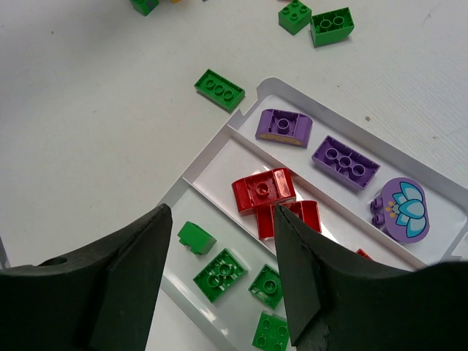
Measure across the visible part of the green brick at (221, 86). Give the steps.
Physical span ~ 3.6 cm
Endpoints: (212, 101), (226, 79)
Span in the image = sqrt((226 - 212)**2 + (101 - 79)**2) = 26 px
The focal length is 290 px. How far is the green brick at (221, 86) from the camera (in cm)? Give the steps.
Depth = focal length * physical span / span in the image = 290 * 3.6 / 26 = 40.2 cm
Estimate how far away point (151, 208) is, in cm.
36.1
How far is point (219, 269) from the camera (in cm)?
29.7
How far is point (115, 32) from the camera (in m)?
0.460
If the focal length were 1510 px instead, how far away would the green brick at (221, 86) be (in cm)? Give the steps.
Depth = focal length * physical span / span in the image = 1510 * 3.6 / 26 = 209.1 cm
